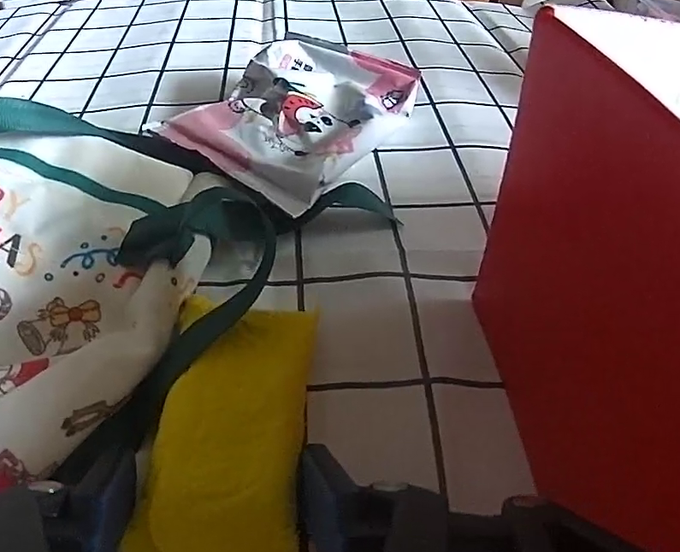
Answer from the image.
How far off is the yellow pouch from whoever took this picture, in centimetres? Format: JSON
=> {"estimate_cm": 15.9}
